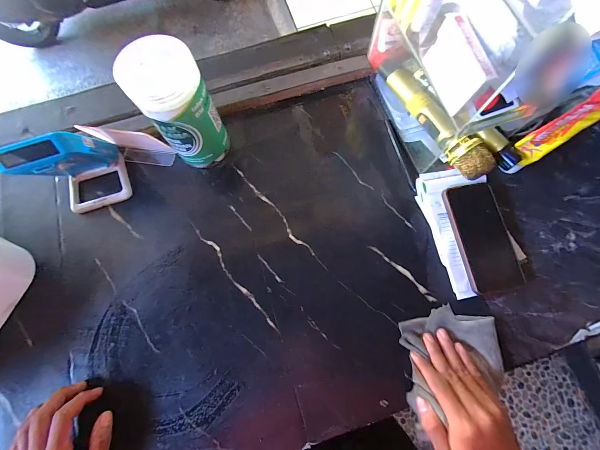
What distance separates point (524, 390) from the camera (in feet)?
3.711

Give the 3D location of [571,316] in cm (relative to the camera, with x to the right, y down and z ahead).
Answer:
(39.1, 13.2, 39.1)

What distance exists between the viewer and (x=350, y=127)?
1.618ft

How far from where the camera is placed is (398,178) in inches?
18.17

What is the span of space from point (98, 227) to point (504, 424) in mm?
613

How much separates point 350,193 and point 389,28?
0.260 m

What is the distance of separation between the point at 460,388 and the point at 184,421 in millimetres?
361

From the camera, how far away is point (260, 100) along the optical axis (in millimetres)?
497

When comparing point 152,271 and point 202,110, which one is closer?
point 202,110

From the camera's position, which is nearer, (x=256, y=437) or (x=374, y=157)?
(x=256, y=437)

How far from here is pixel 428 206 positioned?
43.2 centimetres

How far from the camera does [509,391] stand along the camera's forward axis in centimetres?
113.2

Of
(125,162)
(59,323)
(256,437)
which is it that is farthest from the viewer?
(125,162)

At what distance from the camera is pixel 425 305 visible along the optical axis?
399 mm

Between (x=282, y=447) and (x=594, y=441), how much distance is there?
1.498 metres

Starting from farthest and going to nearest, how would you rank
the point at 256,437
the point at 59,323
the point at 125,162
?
the point at 125,162, the point at 59,323, the point at 256,437

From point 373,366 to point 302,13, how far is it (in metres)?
2.012

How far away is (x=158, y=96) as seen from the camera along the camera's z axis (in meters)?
0.322

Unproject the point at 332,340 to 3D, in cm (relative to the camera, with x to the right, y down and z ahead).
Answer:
(4.8, 16.9, 39.6)

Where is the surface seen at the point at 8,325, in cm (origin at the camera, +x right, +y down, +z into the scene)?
(-43.1, 14.8, 40.2)

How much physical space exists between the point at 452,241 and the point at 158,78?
457 mm

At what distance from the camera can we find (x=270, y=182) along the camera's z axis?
1.516 feet
